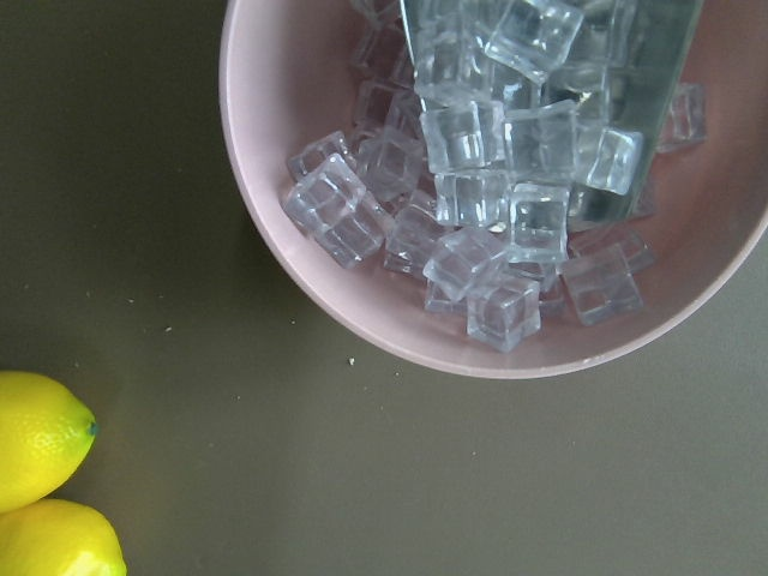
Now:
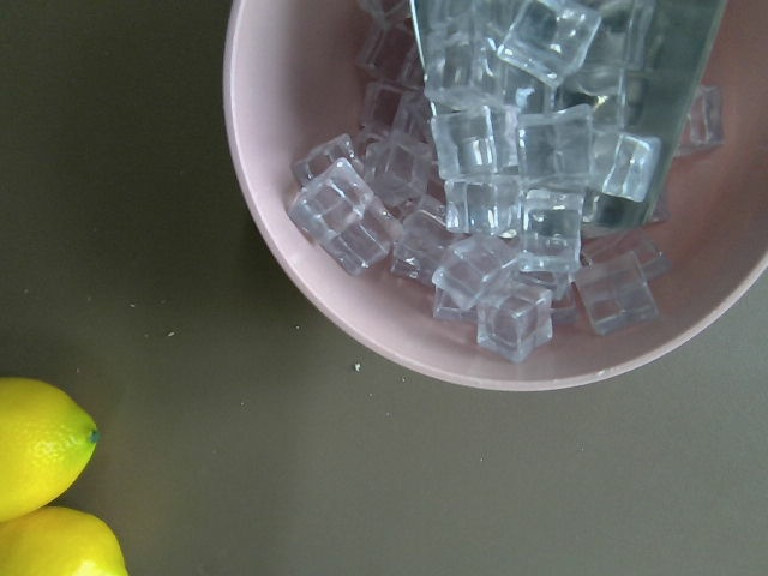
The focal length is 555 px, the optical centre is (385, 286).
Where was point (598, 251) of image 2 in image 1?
[585, 244]
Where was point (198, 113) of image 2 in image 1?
[195, 112]
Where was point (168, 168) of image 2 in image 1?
[166, 166]
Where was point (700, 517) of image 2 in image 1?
[689, 509]
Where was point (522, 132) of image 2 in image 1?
[509, 127]
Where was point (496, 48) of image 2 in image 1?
[483, 46]
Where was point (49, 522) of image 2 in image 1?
[48, 514]
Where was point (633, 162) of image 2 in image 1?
[616, 156]
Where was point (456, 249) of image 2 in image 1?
[447, 241]
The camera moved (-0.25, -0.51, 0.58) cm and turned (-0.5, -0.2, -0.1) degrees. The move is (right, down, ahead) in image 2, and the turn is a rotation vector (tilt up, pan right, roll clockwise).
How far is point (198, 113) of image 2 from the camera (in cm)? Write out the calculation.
Match in image 1: (195, 112)
Lens distortion: small
Without the rotation = (195, 112) rotated by (0.5, 0.2, 0.1) degrees = (197, 107)
Disparity in y = 107 - 113 = -6 px, too small to triangulate
Depth ≈ 28.1 cm
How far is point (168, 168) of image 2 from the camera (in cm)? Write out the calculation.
Match in image 1: (166, 166)
Lens distortion: small
Without the rotation = (166, 166) rotated by (0.5, 0.2, 0.1) degrees = (168, 161)
Disparity in y = 161 - 168 = -7 px, too small to triangulate
Depth ≈ 28.5 cm
